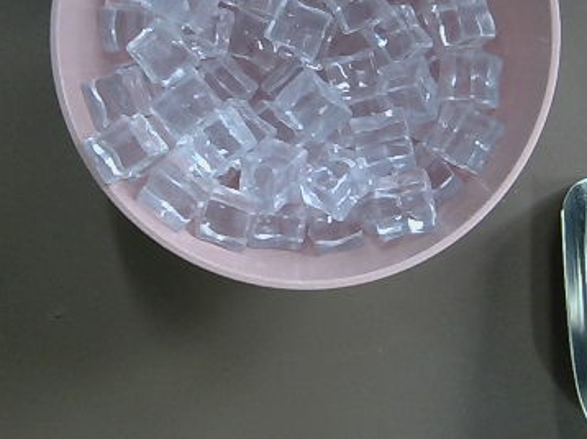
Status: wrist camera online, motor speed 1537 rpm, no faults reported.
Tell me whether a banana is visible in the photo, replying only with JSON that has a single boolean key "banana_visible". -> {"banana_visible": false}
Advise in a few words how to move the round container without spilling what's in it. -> Keep it level and move slowly.
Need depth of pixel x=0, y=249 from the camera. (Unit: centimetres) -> approx. 39.2 centimetres
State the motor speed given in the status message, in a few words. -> 1537 rpm
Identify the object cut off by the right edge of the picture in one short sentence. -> It is a shiny metal object, possibly a scoop or other utensil, only partly in view.
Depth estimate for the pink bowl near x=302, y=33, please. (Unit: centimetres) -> approx. 34.1 centimetres
